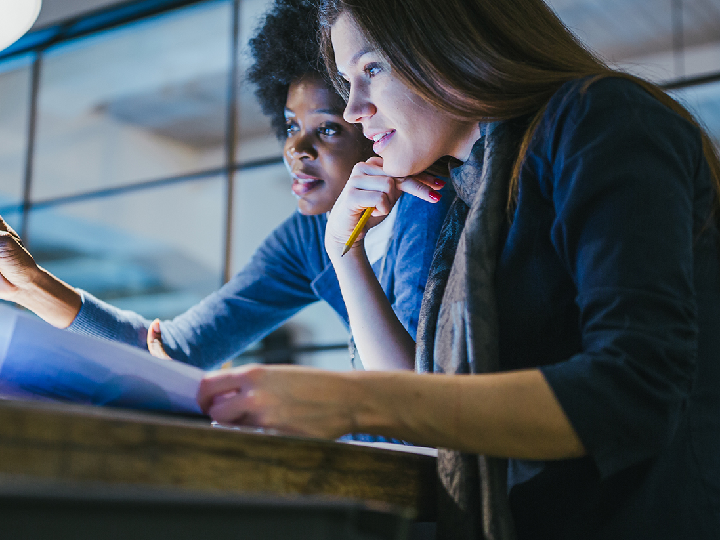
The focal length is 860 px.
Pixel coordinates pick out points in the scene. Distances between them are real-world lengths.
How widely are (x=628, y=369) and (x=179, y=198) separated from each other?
11715mm

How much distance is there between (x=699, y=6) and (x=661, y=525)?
626 centimetres

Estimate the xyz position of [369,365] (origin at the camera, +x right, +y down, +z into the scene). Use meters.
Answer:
(0.01, 0.14, 1.27)

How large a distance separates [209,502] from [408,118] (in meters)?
0.78

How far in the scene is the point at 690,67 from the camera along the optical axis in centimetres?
696

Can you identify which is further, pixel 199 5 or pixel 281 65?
pixel 199 5

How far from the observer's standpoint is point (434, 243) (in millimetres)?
1228

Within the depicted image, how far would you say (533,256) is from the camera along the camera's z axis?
32.4 inches

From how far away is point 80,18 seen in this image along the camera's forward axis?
5331mm

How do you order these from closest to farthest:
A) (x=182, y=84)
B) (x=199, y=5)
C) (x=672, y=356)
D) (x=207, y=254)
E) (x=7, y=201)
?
(x=672, y=356) → (x=199, y=5) → (x=182, y=84) → (x=7, y=201) → (x=207, y=254)

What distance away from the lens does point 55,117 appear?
960 centimetres

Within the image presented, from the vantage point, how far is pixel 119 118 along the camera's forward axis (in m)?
9.37

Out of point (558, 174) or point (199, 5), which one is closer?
point (558, 174)

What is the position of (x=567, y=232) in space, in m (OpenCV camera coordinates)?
(0.18, -0.03, 0.77)

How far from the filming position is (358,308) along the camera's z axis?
4.22 feet

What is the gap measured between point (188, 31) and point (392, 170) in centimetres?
617

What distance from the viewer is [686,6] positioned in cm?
632

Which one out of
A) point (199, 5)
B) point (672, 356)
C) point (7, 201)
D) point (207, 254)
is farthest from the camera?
point (207, 254)

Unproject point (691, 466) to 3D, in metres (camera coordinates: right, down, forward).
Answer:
(0.28, 0.17, 0.76)

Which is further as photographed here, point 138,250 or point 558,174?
point 138,250

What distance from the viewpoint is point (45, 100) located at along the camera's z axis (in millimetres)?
9303

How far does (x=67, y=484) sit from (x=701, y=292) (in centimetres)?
64

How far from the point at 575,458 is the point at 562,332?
0.39 ft
